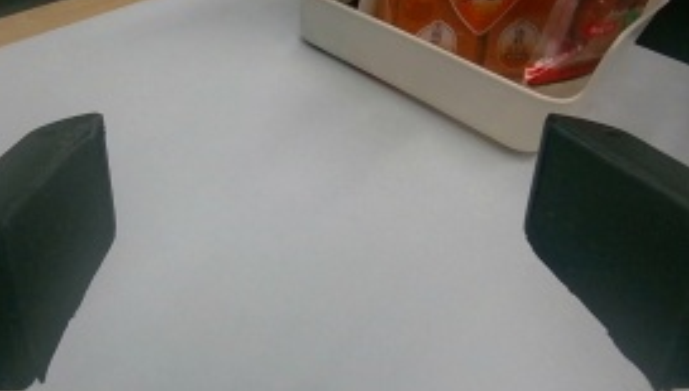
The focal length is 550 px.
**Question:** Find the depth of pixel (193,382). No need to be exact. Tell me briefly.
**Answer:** 230 millimetres from the camera.

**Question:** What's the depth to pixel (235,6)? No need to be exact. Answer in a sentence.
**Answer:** It's 474 millimetres away.

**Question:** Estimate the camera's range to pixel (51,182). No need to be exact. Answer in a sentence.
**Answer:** Its depth is about 76 millimetres.

